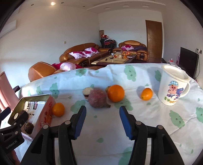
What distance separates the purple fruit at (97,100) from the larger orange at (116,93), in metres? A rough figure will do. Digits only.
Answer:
0.05
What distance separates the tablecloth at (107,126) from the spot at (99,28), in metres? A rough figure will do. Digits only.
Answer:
4.93
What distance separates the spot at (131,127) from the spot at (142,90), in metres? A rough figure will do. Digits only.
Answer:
0.20
